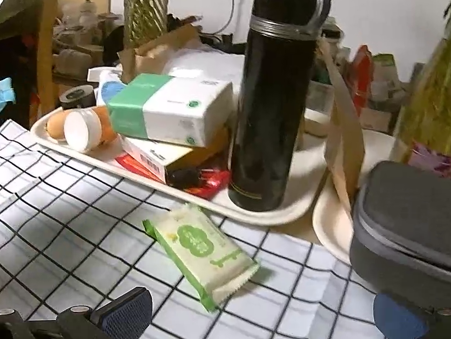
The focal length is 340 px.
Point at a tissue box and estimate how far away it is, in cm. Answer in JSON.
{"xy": [184, 111], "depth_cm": 35.2}
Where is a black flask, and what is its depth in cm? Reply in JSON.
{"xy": [290, 11], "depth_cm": 24.1}
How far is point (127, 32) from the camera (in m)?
0.479
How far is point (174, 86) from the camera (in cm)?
38.9
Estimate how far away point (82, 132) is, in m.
0.379
